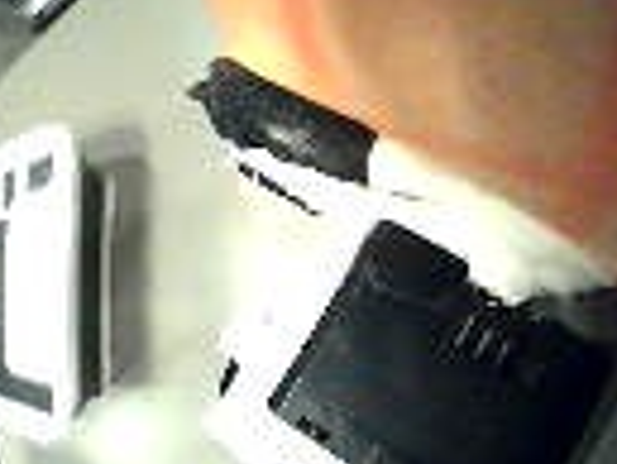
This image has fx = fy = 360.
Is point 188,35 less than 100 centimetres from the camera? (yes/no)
yes
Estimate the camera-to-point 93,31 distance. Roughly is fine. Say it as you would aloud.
fifty-two centimetres
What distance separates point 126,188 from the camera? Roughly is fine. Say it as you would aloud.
forty-five centimetres
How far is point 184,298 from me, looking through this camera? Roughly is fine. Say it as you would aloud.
forty centimetres
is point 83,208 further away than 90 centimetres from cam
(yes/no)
no
